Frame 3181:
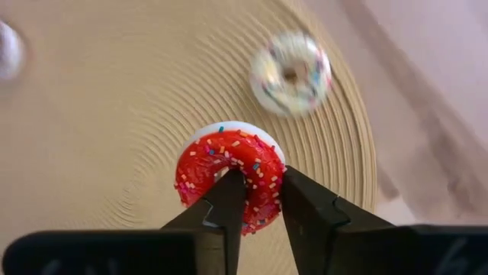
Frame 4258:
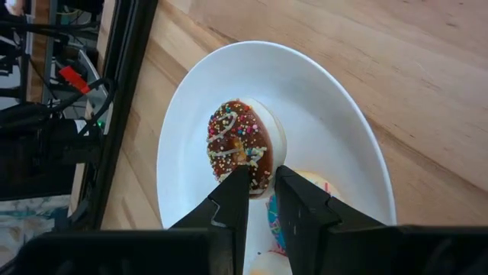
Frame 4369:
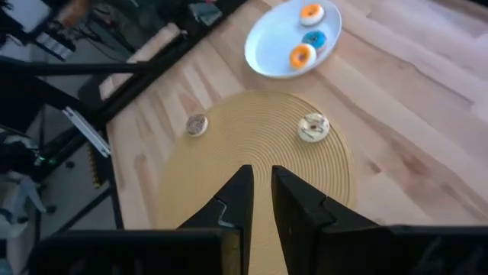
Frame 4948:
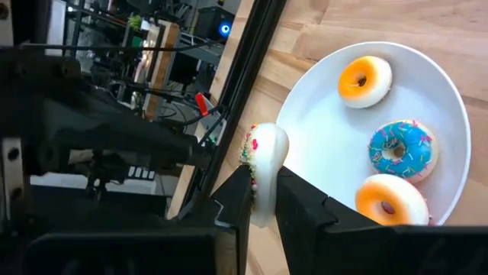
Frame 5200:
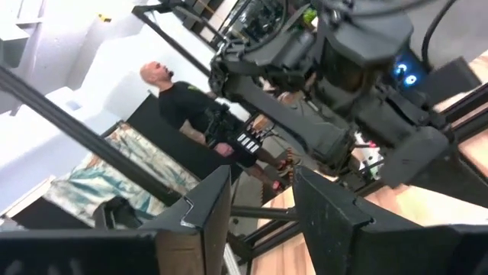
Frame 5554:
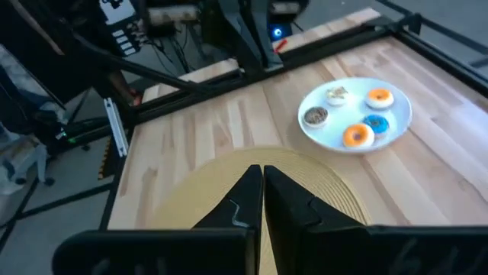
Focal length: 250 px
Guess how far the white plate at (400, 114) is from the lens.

Around 43.4 cm.

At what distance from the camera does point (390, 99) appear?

Around 45.8 cm.

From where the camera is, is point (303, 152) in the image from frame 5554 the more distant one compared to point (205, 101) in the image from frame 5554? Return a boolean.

False

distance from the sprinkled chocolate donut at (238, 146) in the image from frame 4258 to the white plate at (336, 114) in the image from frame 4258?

Around 5.3 cm.

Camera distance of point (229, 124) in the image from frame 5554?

Around 58.0 cm.

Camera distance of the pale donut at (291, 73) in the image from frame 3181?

Around 14.9 cm.

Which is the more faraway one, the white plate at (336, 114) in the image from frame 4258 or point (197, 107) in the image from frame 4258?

Point (197, 107) in the image from frame 4258.

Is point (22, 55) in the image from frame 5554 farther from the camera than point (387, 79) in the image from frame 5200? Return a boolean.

True

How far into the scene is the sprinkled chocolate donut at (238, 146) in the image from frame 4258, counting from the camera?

Around 11.7 cm.

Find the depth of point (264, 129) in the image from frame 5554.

Around 53.3 cm.

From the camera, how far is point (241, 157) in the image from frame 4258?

Around 11.6 cm.

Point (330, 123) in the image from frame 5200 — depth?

Around 45.3 cm.

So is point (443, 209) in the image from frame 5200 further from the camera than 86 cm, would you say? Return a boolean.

False

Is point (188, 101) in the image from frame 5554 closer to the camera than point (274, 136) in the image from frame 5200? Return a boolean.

True

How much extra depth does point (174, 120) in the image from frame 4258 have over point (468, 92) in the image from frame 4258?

Around 12.3 cm.

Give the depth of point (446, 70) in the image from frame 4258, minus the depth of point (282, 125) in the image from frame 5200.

-38.7 cm.

